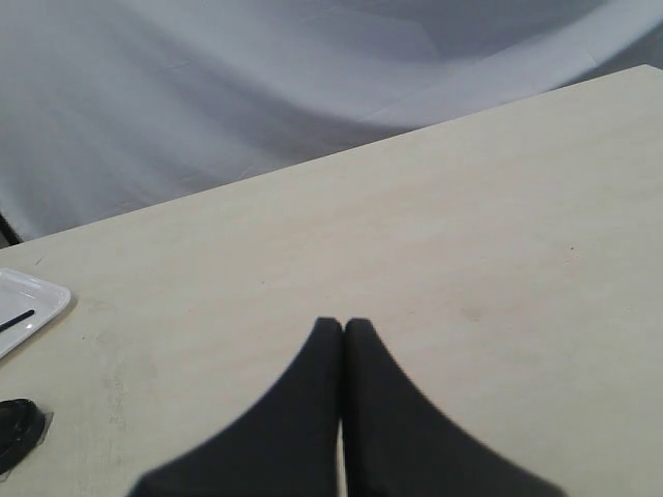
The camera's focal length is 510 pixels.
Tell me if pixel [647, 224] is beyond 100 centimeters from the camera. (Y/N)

N

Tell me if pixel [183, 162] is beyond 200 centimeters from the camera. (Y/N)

N

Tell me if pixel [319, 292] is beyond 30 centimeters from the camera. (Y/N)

Y

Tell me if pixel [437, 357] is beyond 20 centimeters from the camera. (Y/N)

Y

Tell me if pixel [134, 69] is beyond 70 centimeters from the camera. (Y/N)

Y

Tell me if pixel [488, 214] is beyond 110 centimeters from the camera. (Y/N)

N

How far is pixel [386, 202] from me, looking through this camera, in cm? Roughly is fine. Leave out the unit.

56

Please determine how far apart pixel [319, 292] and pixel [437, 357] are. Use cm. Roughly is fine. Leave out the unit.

13

